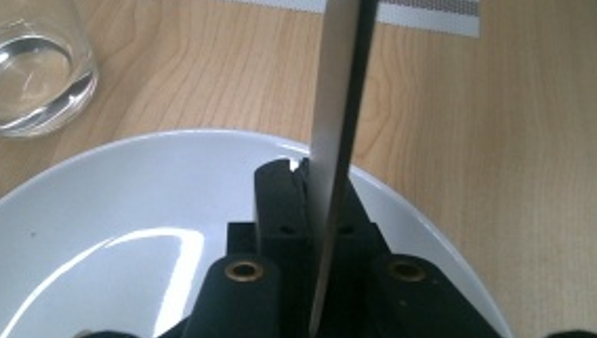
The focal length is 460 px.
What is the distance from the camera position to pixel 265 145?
17.0cm

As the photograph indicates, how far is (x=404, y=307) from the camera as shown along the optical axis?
0.216 ft

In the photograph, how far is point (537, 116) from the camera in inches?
8.47

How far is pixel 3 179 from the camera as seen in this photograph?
182 mm

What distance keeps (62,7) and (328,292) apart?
0.508 feet

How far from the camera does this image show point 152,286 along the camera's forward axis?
0.16m

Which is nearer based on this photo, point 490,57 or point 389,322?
point 389,322

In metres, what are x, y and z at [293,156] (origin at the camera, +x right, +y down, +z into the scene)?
(-0.002, -0.005, 0.170)

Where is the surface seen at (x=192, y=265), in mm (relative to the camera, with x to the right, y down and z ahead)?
(-39, 35, 163)

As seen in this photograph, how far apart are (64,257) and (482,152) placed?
17.4 centimetres

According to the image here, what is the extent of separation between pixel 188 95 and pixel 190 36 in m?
0.04

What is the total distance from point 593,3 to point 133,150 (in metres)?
0.24

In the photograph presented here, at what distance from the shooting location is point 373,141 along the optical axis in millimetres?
203

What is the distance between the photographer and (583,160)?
205 mm

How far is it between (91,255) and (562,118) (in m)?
0.21

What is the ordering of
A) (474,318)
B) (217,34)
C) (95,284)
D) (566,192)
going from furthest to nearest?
(217,34) → (566,192) → (95,284) → (474,318)

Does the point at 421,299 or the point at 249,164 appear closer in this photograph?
the point at 421,299

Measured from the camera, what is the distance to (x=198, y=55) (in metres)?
0.22

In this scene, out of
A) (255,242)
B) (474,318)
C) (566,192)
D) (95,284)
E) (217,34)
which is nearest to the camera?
(474,318)

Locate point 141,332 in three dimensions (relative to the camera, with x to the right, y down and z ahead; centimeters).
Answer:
(-5.4, 5.6, 15.1)

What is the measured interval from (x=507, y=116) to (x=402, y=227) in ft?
0.29

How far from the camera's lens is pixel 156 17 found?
0.758 ft

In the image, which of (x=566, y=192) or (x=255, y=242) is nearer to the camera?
(x=255, y=242)
